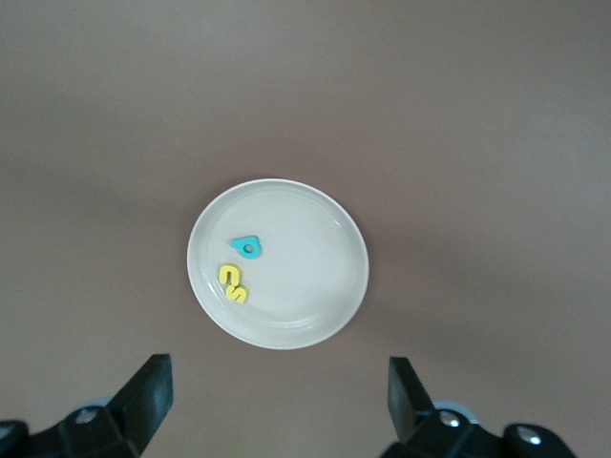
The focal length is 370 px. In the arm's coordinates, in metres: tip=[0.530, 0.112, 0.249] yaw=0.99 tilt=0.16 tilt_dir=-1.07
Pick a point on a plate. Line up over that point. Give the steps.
Plate: pixel (300, 260)
Going straight down, the gripper lands at: (312, 226)
Error right in the image: about -0.015 m
Error up in the image: about -0.040 m
Image right, in the arm's axes = (cos(yaw), sin(yaw)) = (cos(0.99), sin(0.99)) = (0.549, 0.836)
Image up, in the arm's axes = (-sin(yaw), cos(yaw)) = (-0.836, 0.549)
Move = error right * image right + error up * image up = -0.015 * (0.549, 0.836) + (-0.040) * (-0.836, 0.549) = (0.025, -0.035) m
Goal = tip + move = (0.530, 0.112) + (0.025, -0.035) = (0.555, 0.077) m
Length of the move = sqrt(0.025^2 + (-0.035)^2) = 0.043 m
Lined up to begin with (within 0.02 m)? 0.043 >= 0.02, so no
